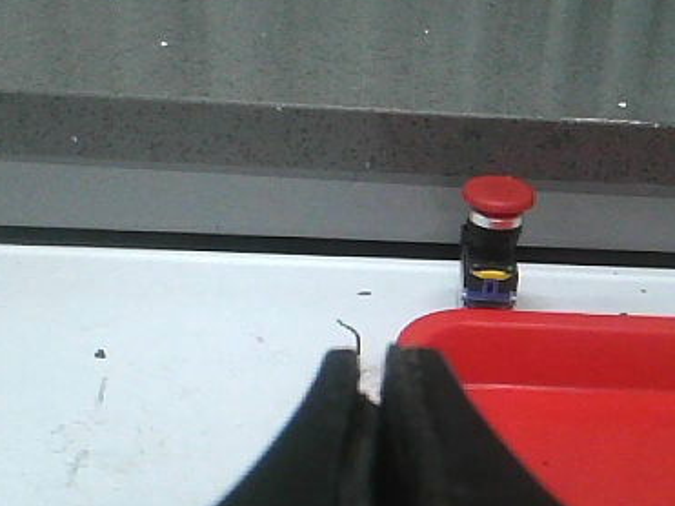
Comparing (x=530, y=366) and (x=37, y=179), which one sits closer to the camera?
(x=530, y=366)

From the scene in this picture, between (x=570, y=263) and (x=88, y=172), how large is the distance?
0.991ft

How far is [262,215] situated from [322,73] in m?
0.101

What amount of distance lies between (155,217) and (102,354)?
126 millimetres

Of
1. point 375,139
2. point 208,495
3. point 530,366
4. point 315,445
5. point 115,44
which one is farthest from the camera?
point 115,44

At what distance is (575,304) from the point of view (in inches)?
20.13

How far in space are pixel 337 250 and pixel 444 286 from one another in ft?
0.256

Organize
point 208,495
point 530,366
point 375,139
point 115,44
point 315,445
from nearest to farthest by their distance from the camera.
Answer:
1. point 315,445
2. point 208,495
3. point 530,366
4. point 375,139
5. point 115,44

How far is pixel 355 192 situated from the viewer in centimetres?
54.1

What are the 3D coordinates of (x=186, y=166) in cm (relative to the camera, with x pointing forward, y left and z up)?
(53.5, 9.0, 5.2)

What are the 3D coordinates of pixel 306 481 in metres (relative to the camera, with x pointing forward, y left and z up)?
(0.086, 0.003, -0.021)

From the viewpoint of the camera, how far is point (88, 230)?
56.5cm

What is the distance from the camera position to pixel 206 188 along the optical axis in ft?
1.782

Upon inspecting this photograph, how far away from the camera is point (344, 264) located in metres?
0.542

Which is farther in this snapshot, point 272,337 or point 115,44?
point 115,44

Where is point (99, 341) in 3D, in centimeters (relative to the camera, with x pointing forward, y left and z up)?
(46.3, 12.0, -4.4)

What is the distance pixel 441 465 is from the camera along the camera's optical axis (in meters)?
0.088

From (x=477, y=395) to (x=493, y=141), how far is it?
16.3cm

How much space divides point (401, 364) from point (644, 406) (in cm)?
34.3

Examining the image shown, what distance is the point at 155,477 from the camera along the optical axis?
37.7cm

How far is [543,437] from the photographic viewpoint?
40.2cm

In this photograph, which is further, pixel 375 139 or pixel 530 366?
pixel 375 139

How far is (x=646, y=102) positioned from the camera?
1.793 ft
